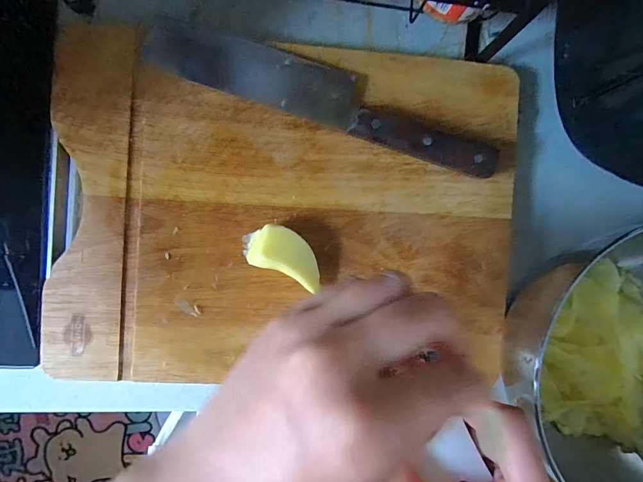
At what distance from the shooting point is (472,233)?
1.009 ft

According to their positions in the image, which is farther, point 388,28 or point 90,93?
point 388,28

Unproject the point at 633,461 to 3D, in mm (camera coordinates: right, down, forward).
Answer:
(266, 188, 305)

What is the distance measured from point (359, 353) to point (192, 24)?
30.9cm

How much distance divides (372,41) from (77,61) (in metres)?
0.243

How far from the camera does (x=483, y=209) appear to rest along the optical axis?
306 mm

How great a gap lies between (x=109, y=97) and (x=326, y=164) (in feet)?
0.585

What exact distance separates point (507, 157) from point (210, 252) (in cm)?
26.3

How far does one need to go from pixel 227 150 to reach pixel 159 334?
0.159 meters

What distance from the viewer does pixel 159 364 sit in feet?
0.948

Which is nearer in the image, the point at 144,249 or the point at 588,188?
the point at 144,249

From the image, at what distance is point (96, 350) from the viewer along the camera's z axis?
0.285 meters

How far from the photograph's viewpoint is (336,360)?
120mm

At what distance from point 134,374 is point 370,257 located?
0.216 m

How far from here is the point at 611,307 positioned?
0.992ft

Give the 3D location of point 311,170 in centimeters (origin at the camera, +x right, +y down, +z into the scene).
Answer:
(-0.8, -5.8, 29.5)

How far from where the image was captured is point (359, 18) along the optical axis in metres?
0.319

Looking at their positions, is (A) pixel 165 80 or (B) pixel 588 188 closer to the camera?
(A) pixel 165 80

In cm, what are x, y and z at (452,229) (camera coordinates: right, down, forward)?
(11.2, -1.0, 30.7)

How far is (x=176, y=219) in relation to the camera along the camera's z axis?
11.33 inches

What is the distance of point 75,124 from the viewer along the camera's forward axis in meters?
0.280
